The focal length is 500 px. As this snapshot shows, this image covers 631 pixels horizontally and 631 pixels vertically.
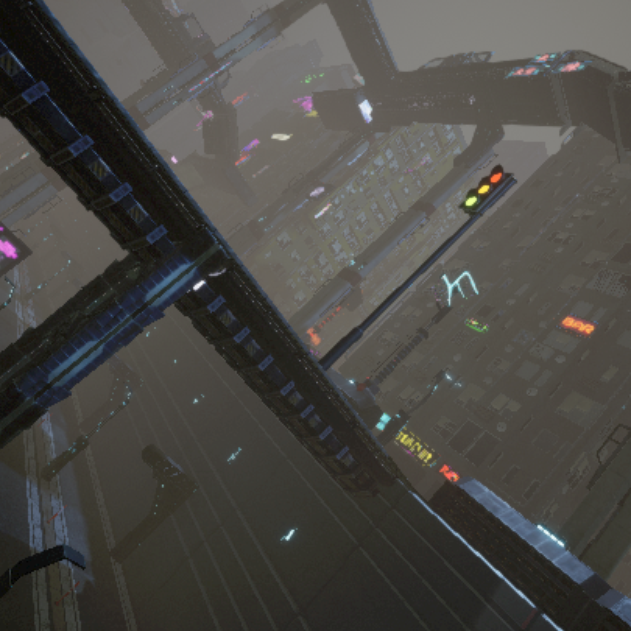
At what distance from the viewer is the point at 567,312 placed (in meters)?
34.1

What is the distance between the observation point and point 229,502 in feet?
80.1

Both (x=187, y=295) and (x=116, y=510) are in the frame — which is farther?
(x=116, y=510)

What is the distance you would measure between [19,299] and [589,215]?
5047cm

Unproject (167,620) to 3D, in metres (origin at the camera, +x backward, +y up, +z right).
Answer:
(-22.05, -12.63, -6.15)

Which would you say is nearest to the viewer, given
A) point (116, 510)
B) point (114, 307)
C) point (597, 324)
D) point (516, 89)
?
point (114, 307)

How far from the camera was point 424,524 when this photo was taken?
62.4 ft

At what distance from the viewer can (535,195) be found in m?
44.5

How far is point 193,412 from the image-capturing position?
31.0 meters

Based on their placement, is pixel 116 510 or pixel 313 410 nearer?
pixel 313 410

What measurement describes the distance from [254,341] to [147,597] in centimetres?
1519

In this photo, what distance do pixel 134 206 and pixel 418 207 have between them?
3361 centimetres

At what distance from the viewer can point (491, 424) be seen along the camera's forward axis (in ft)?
103

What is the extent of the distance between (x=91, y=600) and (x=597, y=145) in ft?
168

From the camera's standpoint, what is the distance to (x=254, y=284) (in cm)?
1382

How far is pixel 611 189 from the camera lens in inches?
1588

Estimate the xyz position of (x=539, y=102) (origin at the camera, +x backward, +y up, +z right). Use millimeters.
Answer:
(-37974, 16994, 17820)

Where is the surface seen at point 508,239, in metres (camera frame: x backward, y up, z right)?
(-43.19, 6.83, 17.04)

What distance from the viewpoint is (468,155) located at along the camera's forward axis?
4370 centimetres

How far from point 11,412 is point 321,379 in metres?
9.61

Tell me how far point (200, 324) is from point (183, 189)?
4.53 m

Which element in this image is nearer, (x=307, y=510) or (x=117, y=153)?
(x=117, y=153)

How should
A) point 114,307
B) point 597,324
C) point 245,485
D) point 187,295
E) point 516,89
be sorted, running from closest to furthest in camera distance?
point 114,307 → point 187,295 → point 245,485 → point 597,324 → point 516,89
